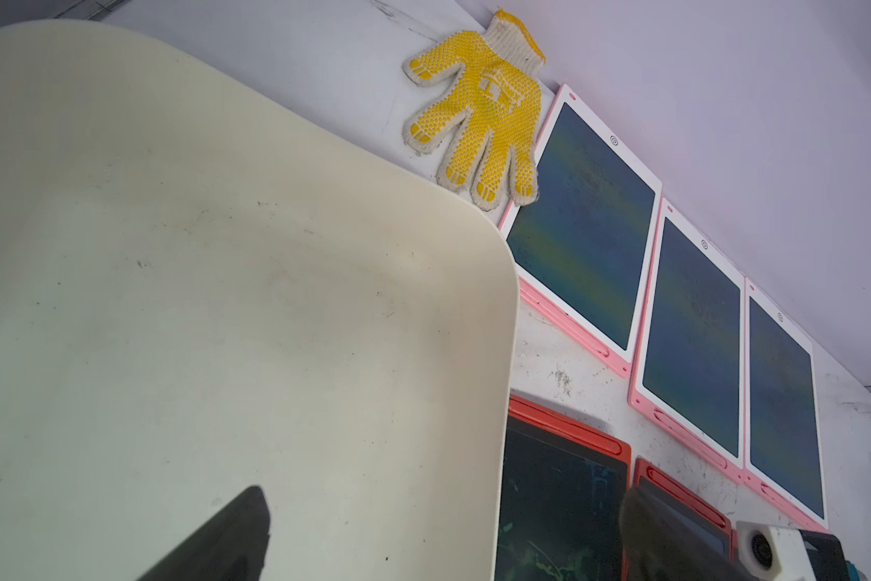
What's the vertical misalignment between the gripper heading and the yellow glove, seen in the wrist cam? Measure in cm. Round it. Answer: 10 centimeters up.
I want to know the distance between the gripper fingertips and the tablet at 684,392. Measure in cm. Round it. Answer: 39 centimeters.
How far in front of the tool tip does the yellow glove sit along the approach axis, ignoring sideways offset? Measure in cm. Round it. Answer: 35 centimeters.
In which direction and by how much should the end effector translate sideways to align with the yellow glove? Measure in cm. Round it. Answer: 4 centimeters to the right.
